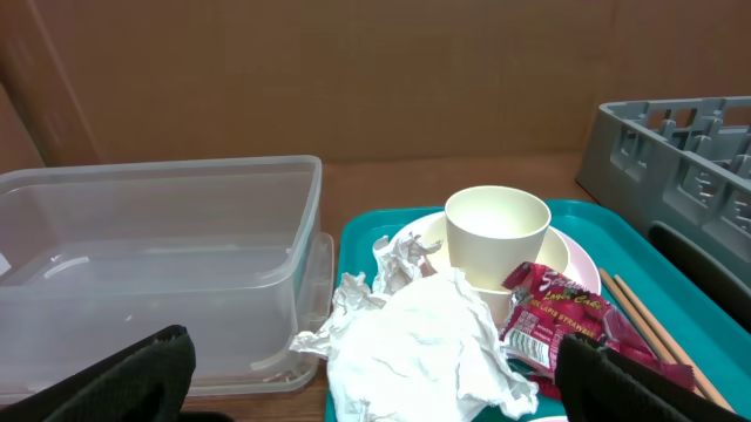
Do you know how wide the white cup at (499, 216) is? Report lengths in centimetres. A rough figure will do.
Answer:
7 centimetres
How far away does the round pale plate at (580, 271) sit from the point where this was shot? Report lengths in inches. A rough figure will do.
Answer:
13 inches
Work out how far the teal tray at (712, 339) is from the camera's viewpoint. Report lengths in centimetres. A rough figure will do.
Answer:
29 centimetres
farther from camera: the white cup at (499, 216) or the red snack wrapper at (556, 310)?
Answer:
The white cup
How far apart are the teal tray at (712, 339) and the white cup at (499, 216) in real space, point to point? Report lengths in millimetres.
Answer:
183 millimetres
